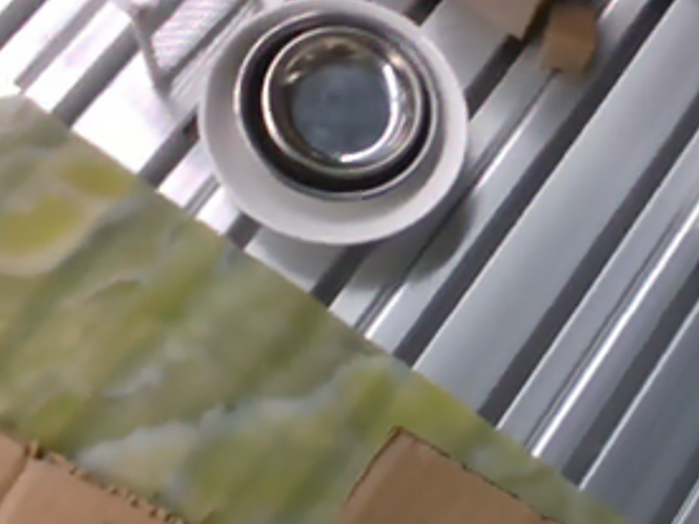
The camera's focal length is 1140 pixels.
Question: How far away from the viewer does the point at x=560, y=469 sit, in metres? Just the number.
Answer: 0.422

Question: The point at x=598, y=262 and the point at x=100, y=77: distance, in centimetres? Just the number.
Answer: 20.3

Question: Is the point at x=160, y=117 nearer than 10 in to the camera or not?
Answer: No

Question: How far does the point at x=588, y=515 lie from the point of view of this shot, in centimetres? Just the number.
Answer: 41.8

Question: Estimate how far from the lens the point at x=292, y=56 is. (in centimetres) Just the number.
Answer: 43.8

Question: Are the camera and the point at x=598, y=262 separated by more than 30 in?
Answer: No

